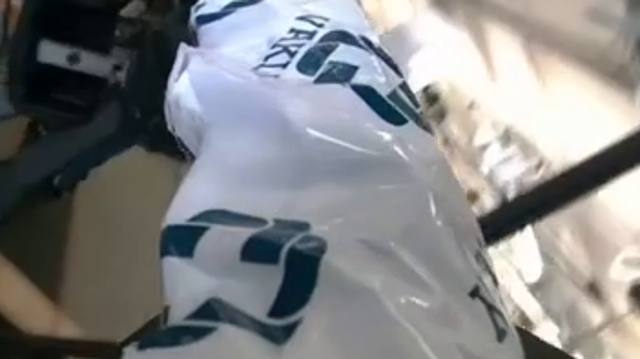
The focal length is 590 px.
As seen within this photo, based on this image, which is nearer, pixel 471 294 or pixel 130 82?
pixel 471 294

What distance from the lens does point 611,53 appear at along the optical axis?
2806 mm

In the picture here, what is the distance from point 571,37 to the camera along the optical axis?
309.3 cm

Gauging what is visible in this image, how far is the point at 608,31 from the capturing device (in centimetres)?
280.3

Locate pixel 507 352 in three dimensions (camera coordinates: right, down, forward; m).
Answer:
(0.025, 0.023, 0.078)

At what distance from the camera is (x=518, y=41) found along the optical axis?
3590 mm

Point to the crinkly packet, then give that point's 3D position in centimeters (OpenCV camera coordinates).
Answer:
(314, 256), at (-0.1, 1.0, 7.3)

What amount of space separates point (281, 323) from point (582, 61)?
329.2 cm

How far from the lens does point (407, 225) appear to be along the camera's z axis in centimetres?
8.3

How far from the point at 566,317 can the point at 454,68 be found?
1.939 meters

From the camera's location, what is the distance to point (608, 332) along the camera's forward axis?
3.646 metres

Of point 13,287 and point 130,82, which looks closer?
point 130,82

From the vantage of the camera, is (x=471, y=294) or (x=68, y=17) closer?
(x=471, y=294)

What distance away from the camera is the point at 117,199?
3505 millimetres

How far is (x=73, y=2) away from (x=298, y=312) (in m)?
0.235

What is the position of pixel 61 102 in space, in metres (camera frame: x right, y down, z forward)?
(-0.123, -0.036, 0.275)

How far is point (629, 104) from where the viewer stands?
2.802 metres
